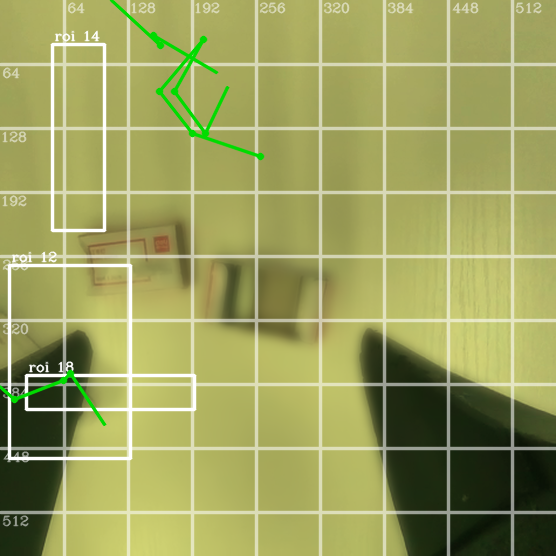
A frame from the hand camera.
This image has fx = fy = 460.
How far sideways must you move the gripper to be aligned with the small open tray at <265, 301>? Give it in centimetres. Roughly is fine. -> right by 2
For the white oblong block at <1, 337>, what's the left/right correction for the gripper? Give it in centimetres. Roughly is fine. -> left by 15
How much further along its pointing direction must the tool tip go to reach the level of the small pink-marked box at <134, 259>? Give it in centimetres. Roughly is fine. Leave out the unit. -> 11
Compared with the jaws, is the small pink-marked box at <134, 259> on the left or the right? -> left
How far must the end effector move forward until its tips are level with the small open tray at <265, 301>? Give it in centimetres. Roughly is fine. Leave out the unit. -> 9
